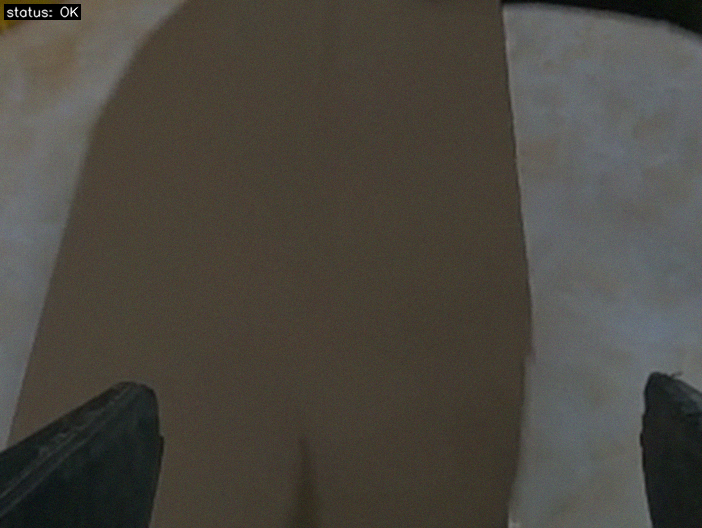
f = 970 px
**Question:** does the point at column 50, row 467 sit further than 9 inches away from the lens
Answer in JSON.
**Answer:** {"result": false}

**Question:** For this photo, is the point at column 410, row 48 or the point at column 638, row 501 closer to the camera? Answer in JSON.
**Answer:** {"result": "point at column 410, row 48"}

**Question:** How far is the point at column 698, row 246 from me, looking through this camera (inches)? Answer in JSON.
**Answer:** {"result_in": 21.2}

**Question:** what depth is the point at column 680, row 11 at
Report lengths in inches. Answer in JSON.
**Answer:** {"result_in": 9.1}

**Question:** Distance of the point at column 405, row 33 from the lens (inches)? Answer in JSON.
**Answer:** {"result_in": 11.2}

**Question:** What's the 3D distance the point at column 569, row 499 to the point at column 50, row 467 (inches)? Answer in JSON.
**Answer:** {"result_in": 15.1}

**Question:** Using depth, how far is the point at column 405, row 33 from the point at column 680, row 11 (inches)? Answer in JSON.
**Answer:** {"result_in": 3.3}

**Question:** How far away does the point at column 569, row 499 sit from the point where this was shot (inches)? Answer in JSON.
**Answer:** {"result_in": 17.8}

